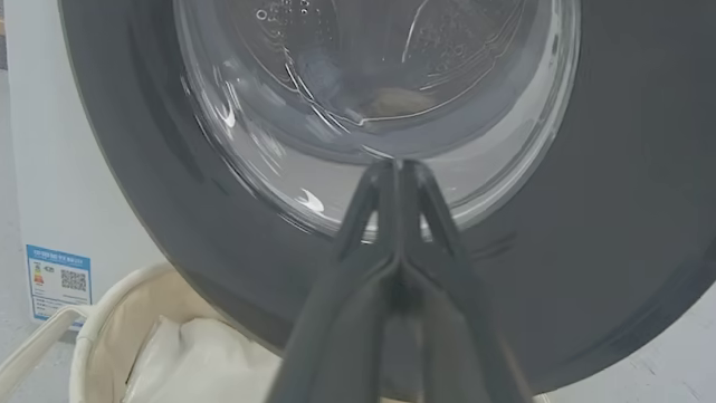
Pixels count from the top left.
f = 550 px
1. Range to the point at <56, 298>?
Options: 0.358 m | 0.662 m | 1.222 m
0.662 m
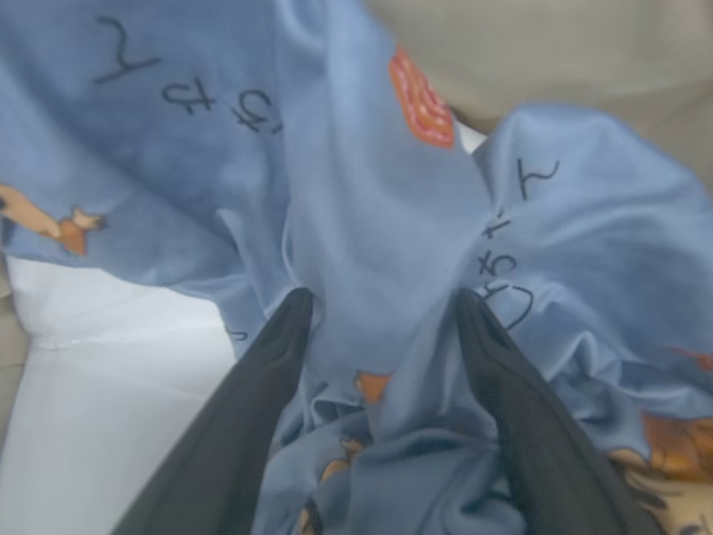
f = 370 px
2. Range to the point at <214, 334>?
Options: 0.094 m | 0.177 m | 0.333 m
0.177 m
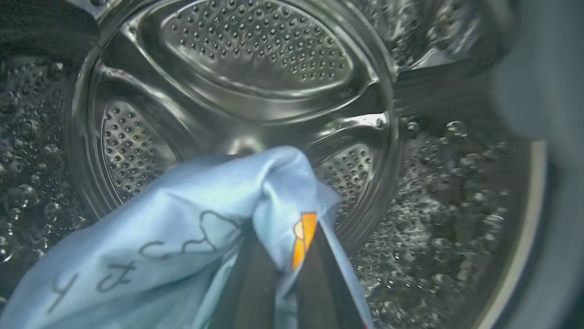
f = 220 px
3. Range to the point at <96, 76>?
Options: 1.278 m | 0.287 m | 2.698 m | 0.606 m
0.287 m
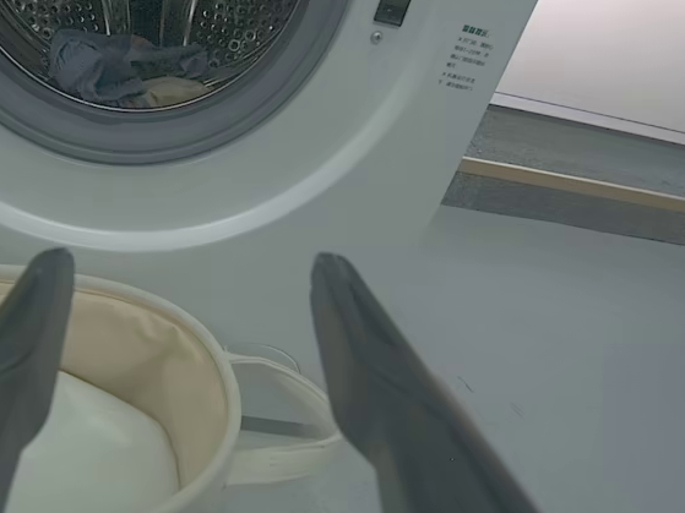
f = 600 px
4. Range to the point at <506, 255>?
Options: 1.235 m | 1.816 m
1.235 m
